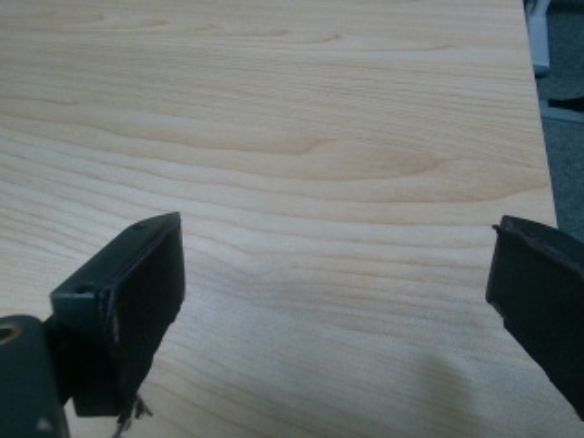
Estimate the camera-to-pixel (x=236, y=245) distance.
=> It's roughly 5.7 inches from the lens.
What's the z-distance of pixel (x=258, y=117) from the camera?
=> Around 7.6 inches.
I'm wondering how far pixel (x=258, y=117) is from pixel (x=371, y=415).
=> I get 5.5 inches.
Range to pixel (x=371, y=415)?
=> I'd estimate 4.2 inches.
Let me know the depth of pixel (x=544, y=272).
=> 3.0 inches from the camera.
